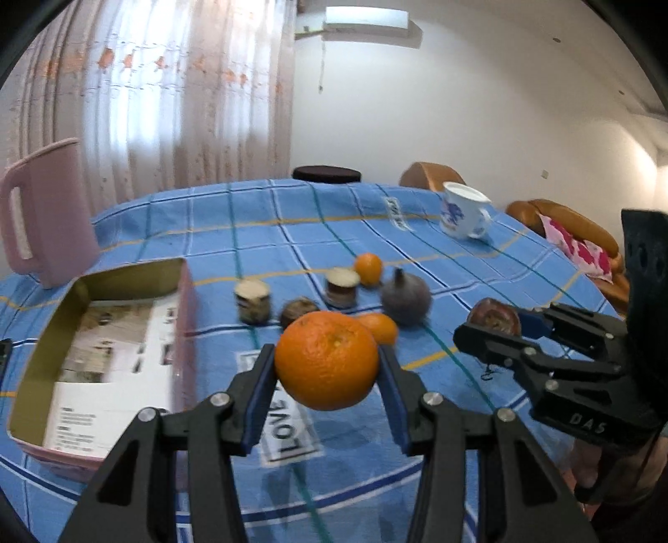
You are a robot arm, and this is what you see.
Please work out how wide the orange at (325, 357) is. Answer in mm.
44 millimetres
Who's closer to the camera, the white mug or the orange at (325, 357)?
the orange
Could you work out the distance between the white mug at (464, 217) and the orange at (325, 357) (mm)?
466 millimetres
